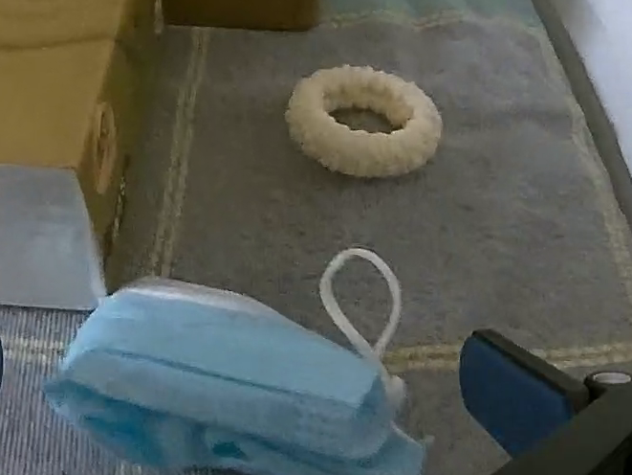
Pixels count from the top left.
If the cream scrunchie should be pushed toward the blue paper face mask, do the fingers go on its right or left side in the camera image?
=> right
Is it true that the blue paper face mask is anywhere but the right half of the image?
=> yes
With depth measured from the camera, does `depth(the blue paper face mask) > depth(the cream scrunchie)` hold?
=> no
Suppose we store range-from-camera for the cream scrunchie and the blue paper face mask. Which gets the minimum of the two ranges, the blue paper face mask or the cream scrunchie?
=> the blue paper face mask
